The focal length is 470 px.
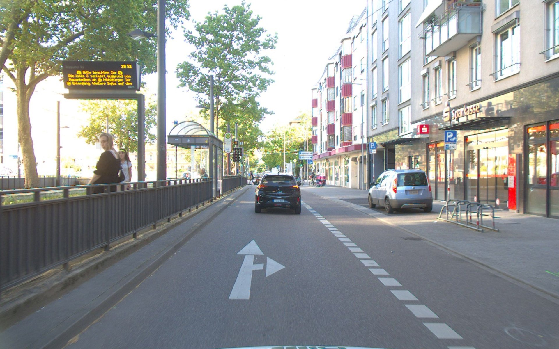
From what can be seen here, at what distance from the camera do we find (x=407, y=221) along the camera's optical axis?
1455 centimetres

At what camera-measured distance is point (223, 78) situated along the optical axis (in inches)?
1085

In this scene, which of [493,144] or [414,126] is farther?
[414,126]

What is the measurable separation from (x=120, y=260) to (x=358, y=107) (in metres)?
38.7

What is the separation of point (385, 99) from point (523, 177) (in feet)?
63.2

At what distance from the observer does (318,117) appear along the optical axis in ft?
241

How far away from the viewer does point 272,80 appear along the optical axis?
27.7 m

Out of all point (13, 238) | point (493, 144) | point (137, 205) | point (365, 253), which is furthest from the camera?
point (493, 144)

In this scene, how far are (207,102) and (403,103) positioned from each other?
12.4m

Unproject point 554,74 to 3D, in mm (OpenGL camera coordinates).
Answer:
(8490, 2914, -14753)

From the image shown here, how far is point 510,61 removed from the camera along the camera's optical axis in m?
17.5

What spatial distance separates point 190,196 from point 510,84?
12.2 m

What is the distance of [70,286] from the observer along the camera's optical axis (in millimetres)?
5298

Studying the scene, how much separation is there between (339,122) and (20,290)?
5136 centimetres

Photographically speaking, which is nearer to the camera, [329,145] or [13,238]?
[13,238]

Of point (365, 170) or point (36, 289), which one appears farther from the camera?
point (365, 170)

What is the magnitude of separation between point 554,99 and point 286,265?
38.1ft

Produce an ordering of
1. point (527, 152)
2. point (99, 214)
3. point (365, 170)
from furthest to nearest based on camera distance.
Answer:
point (365, 170) → point (527, 152) → point (99, 214)

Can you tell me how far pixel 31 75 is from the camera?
34867 millimetres

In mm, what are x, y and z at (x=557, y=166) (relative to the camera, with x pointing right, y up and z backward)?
(9538, 163, -16395)

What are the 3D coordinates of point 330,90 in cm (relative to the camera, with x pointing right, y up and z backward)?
(566, 956, -5786)

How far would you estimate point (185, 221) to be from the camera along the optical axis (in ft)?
39.9

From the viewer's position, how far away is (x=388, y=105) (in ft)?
111
